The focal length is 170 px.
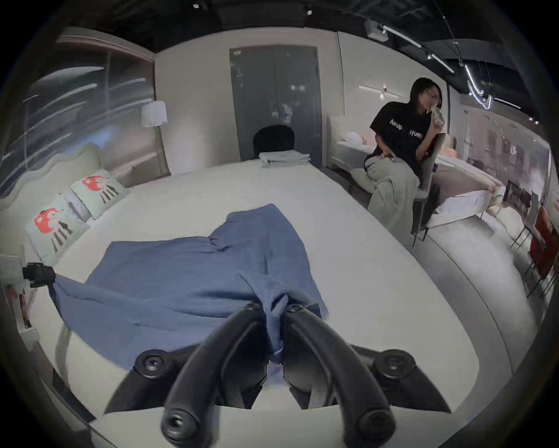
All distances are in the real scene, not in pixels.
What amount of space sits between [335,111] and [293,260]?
300.3 centimetres

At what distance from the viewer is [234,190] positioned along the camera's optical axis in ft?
2.208

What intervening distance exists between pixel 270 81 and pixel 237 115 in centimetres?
77.8

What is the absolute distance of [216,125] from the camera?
7.325 feet

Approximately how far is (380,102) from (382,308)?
3.603m

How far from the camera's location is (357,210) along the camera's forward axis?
1.571 feet

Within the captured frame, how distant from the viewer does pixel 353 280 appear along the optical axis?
271 millimetres

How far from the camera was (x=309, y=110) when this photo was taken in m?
2.299

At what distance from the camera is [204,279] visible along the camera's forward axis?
0.286m

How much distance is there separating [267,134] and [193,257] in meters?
1.775

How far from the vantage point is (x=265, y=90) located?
2059 mm

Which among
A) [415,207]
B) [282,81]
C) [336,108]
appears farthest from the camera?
[336,108]

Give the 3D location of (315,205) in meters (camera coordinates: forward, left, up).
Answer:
(0.513, -0.115, 0.061)

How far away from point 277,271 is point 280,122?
8.908ft

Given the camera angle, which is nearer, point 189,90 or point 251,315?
point 251,315

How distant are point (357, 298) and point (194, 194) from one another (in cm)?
73.4

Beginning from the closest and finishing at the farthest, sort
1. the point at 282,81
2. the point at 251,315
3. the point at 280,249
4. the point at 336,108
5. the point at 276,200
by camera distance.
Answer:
the point at 251,315
the point at 280,249
the point at 276,200
the point at 282,81
the point at 336,108

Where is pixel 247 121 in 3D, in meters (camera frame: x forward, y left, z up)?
(2.295, 0.505, 1.655)

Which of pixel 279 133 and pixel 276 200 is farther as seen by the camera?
pixel 279 133

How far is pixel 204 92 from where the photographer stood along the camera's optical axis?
1.902 metres

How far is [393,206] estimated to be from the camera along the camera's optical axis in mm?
609

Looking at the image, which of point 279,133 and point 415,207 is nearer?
point 415,207

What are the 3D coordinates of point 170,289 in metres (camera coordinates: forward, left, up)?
(0.264, 0.214, -0.126)
